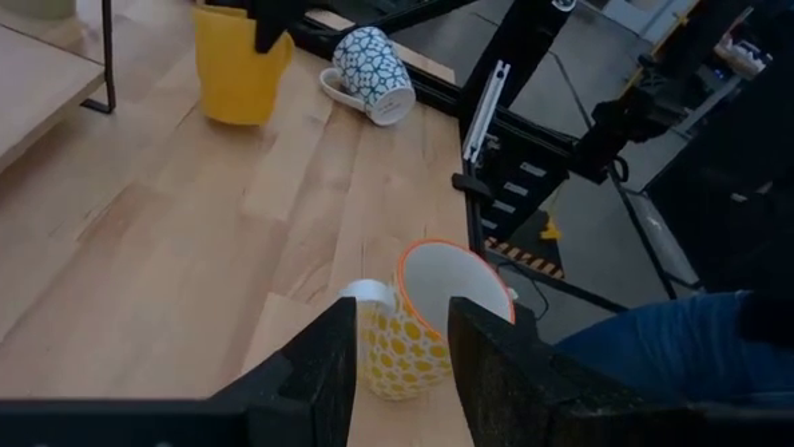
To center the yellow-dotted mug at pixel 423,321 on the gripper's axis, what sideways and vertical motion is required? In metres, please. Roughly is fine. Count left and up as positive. -0.02, -0.07
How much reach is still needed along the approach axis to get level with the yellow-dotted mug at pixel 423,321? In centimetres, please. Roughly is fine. 13
